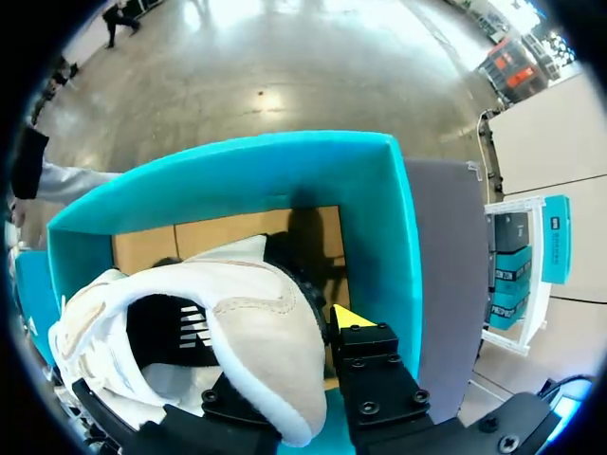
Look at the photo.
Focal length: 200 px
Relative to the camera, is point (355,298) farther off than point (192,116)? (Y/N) N
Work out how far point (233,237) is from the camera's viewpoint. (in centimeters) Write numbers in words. twenty-two centimetres
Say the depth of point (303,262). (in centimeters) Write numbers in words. twenty-three centimetres
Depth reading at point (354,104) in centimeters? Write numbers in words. one hundred twelve centimetres
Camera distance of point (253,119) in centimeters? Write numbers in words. one hundred one centimetres
